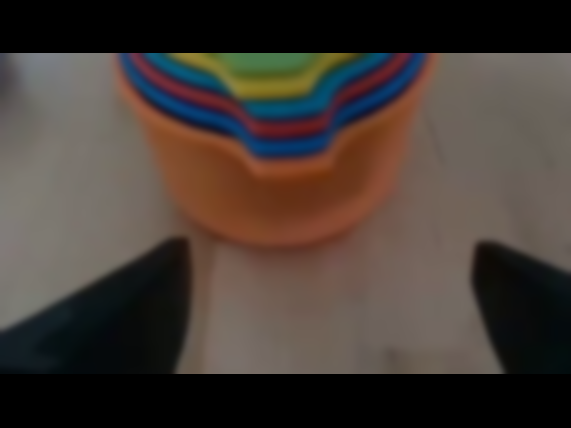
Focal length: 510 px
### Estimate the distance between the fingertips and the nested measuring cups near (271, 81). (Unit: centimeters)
around 4 cm

